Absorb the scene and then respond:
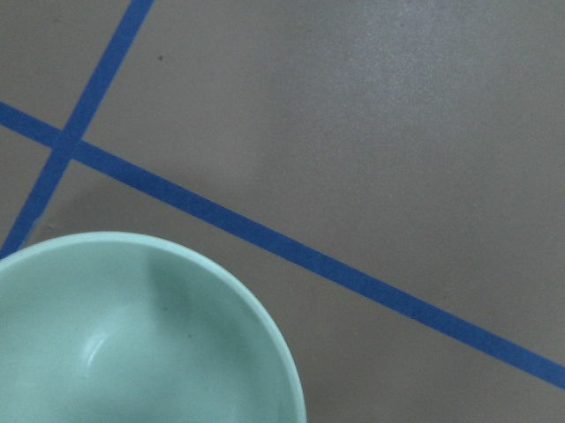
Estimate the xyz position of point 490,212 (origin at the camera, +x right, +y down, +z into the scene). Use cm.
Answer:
(10.0, 0.1, 19.6)

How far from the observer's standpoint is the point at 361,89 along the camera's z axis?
0.197m

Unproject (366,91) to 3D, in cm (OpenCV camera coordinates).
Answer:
(4.1, -5.8, 19.7)

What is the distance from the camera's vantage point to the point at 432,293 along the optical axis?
19.4cm

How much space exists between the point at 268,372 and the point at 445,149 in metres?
0.131

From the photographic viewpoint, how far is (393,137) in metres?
0.197

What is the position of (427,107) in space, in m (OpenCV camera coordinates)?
(0.070, -0.050, 0.198)

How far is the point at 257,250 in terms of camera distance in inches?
7.60

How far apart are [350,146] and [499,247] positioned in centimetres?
8.7

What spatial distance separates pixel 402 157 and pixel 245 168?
0.247 ft

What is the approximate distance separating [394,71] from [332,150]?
4.9 centimetres

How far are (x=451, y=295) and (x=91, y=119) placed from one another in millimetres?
191

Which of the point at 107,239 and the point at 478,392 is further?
the point at 478,392

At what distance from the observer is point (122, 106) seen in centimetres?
19.4

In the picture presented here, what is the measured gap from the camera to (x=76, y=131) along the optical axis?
19.4cm

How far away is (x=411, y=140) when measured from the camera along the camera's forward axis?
0.197 metres

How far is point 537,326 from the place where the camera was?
7.66 inches

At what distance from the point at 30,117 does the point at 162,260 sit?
109 millimetres

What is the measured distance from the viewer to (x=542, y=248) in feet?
0.643

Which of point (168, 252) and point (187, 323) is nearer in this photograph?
point (168, 252)
